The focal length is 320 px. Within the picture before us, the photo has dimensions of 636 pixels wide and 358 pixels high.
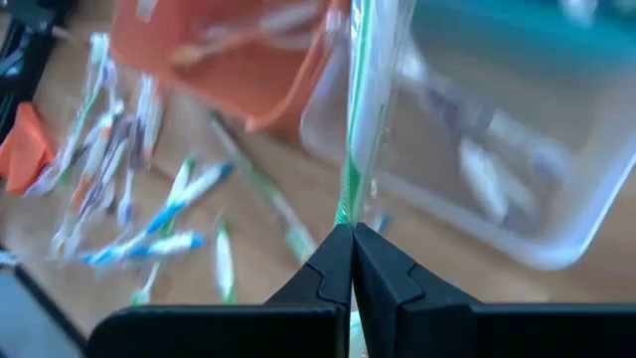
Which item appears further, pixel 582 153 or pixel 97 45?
pixel 97 45

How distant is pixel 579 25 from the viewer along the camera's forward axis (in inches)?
8.49

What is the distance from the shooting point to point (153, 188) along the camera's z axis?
362mm

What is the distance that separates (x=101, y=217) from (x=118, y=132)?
0.103 m

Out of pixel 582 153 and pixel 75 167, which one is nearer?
pixel 582 153

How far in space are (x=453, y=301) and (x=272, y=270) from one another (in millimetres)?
265

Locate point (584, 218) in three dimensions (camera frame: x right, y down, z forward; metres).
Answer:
(0.181, 0.027, 0.222)

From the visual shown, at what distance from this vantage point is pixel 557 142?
0.231m

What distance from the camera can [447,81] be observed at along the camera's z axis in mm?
260

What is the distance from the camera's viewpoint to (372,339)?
7.8 cm

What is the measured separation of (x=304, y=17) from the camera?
26.9 cm

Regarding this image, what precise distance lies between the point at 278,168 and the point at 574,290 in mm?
251

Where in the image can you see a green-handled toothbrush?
(354, 129)

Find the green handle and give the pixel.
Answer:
[347,203]

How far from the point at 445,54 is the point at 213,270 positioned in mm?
295

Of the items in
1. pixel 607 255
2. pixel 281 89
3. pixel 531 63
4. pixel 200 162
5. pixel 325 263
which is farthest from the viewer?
pixel 200 162

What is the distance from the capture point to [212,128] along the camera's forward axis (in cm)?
34.0

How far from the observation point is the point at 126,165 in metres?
0.370

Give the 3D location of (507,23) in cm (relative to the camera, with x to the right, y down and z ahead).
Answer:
(13.9, -11.8, 24.3)
